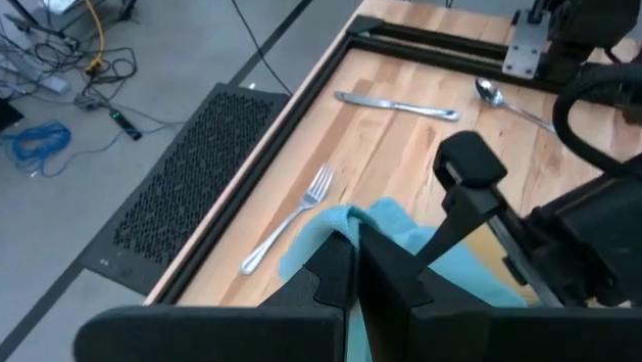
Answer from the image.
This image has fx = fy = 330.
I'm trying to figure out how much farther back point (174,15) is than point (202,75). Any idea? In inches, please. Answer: 14.0 in
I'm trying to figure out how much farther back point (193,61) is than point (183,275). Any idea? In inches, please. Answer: 60.3 in
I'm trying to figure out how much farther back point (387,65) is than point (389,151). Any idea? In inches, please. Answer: 4.2 in
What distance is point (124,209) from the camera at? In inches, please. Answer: 30.7 in
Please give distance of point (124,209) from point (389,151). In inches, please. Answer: 25.2 in
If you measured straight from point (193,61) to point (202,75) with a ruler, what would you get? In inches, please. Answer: 5.8 in
